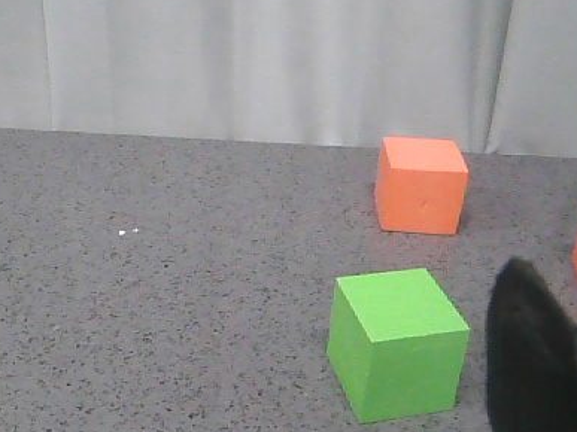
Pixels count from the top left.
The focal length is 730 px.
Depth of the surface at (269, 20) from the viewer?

About 689 mm.

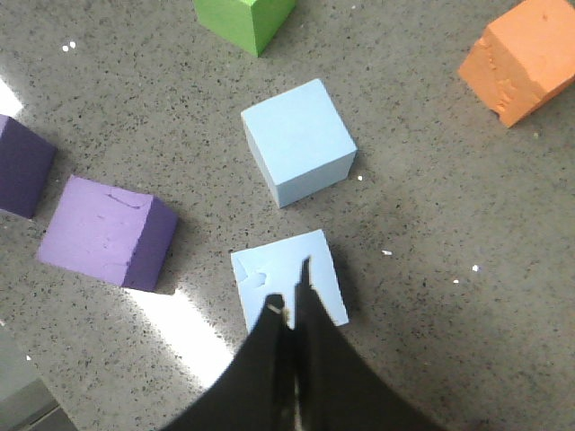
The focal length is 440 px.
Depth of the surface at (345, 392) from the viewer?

About 70 mm.

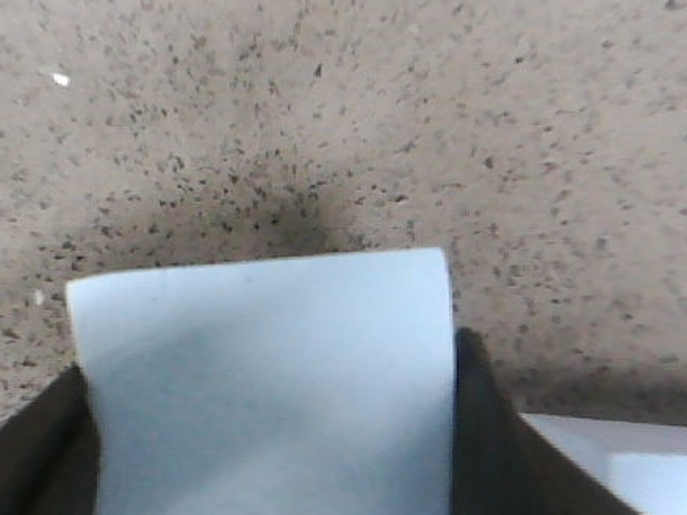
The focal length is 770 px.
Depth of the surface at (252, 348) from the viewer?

About 110 mm.

